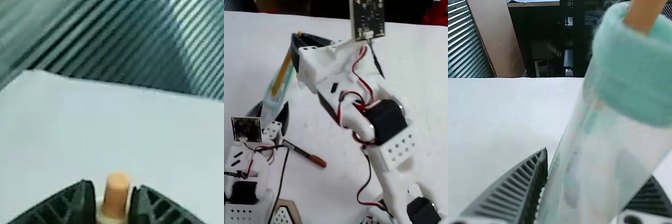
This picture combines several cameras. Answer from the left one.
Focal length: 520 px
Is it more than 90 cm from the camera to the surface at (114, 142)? Nope
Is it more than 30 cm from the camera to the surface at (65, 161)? Yep
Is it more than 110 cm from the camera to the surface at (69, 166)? Nope
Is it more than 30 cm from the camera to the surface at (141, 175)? Yep
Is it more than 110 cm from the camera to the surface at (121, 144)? Nope
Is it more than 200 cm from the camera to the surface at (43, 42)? Nope
